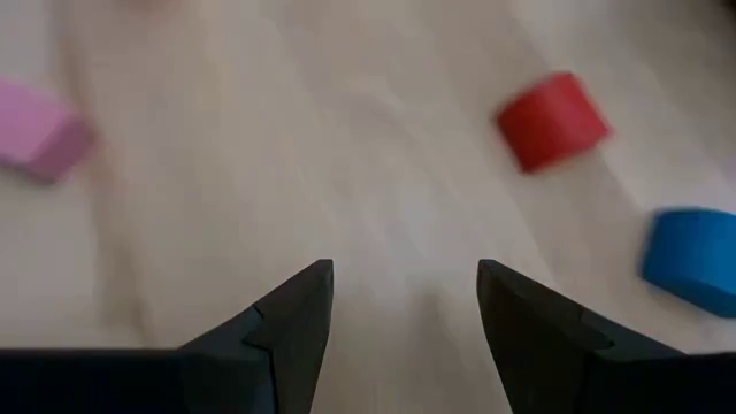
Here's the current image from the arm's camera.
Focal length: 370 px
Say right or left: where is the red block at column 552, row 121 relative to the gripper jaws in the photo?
right
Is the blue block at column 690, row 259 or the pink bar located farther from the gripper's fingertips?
pink bar
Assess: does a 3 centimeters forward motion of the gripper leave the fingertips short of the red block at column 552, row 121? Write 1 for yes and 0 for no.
1
